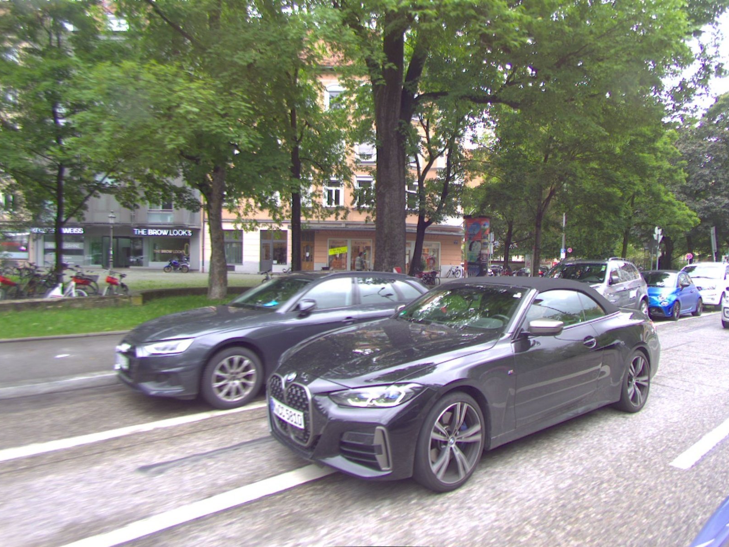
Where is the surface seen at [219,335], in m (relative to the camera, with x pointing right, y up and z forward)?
(-1.50, -0.62, 4.77)

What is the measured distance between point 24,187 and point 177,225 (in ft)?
57.2

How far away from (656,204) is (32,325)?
29.1 m

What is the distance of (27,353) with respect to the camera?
21.8 ft

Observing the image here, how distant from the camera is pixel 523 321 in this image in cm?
454

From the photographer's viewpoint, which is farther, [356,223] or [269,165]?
[356,223]

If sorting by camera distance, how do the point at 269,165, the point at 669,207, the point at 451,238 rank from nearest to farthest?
the point at 269,165 < the point at 669,207 < the point at 451,238

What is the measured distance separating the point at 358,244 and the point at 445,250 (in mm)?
7797

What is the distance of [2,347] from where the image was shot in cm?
693

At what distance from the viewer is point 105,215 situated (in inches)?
1387

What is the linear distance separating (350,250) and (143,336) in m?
30.3

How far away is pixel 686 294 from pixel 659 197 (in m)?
12.0

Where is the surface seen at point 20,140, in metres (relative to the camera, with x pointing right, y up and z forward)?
(-9.95, 3.73, 13.51)

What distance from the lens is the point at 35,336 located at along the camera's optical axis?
762 cm

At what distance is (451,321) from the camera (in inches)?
211

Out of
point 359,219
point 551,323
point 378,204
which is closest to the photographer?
point 551,323

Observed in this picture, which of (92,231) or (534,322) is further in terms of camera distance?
(92,231)

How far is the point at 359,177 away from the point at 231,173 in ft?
81.7

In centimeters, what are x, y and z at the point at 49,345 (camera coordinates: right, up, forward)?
(-487, -107, 722)

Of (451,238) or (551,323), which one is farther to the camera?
(451,238)

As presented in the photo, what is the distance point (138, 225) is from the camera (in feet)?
115

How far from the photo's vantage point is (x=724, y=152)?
33410 mm

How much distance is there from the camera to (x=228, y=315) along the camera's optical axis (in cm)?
512
